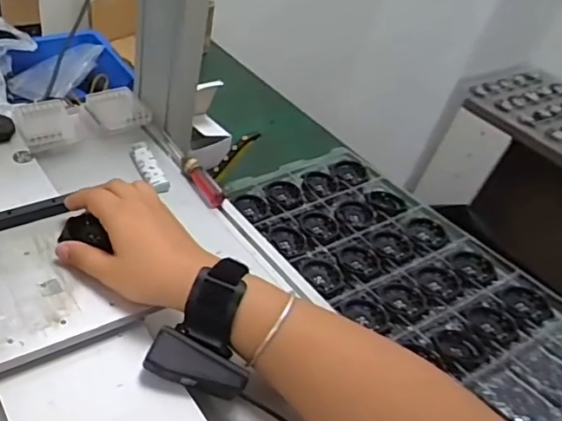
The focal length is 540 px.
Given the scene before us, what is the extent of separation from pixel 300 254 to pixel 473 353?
0.679 ft

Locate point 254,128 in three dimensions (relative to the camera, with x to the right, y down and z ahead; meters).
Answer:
(-0.056, -0.148, 1.013)

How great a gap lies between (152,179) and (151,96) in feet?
0.42

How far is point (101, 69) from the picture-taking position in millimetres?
929

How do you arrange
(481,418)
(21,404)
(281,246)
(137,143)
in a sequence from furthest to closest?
(281,246), (137,143), (481,418), (21,404)

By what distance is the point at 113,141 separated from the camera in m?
0.61

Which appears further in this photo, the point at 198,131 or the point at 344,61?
the point at 344,61

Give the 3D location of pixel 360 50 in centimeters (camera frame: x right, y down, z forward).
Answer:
(18.4, -41.4, 156.0)

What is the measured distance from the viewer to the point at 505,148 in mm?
1287

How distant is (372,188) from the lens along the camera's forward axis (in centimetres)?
80.3

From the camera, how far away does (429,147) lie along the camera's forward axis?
4.648 feet

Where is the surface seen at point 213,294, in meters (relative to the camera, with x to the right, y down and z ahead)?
(-0.047, 0.058, 0.364)

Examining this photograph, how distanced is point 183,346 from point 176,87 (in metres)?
0.34

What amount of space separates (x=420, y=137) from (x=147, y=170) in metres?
0.98

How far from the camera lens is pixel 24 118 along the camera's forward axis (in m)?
0.58

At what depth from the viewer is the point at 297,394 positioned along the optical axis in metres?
0.37

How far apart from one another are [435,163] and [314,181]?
2.296ft

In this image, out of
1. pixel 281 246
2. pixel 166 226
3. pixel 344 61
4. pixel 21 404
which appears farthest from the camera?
pixel 344 61

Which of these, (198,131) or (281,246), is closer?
(281,246)

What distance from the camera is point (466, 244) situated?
71.3 cm

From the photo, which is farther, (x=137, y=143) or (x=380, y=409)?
(x=137, y=143)

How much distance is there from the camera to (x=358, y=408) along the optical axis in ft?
1.16

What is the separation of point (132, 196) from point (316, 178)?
1.369 feet
